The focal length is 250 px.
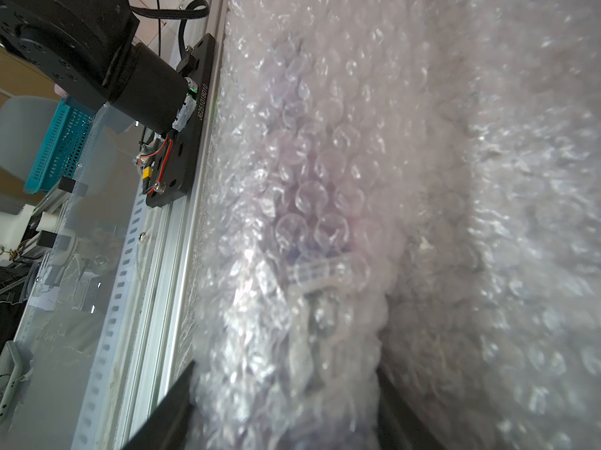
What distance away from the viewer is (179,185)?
0.21 m

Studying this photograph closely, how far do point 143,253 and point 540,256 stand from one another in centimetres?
27.1

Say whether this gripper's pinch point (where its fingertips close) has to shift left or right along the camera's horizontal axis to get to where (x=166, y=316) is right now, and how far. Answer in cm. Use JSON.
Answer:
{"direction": "left", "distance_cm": 9.6}

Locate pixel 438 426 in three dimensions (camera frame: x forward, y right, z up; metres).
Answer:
(0.065, 0.033, -0.046)

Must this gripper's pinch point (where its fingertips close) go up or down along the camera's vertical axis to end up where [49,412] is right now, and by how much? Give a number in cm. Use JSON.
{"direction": "down", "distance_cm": 14.5}

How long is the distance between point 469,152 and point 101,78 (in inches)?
9.78

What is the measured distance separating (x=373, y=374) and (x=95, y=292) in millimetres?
335

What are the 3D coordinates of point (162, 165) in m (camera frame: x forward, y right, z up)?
(0.238, -0.137, 0.054)

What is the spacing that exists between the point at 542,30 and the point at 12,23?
0.921 feet

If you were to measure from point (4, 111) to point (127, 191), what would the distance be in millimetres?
1092

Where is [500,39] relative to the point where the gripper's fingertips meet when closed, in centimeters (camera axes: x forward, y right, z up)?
(0.8, 8.4, 11.7)

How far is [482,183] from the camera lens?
0.09 metres

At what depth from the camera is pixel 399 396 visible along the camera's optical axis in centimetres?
7.4

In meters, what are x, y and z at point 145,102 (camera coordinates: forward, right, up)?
(0.217, -0.141, 0.103)

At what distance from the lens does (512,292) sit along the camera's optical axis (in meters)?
0.08

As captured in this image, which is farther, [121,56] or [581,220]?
[121,56]

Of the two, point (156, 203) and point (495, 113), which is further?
point (156, 203)

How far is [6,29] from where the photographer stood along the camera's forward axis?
0.495ft

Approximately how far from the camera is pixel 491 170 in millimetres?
93

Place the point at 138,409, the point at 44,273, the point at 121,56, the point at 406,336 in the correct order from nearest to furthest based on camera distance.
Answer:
the point at 138,409, the point at 406,336, the point at 121,56, the point at 44,273

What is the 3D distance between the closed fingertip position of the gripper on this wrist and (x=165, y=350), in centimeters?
12.7

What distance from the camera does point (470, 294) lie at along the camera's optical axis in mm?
88

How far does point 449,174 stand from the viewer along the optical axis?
3.92 inches

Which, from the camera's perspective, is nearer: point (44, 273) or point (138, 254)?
point (138, 254)

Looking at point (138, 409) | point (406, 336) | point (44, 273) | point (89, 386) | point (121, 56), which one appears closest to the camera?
point (138, 409)

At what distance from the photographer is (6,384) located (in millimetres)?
358

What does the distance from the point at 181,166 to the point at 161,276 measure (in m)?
0.09
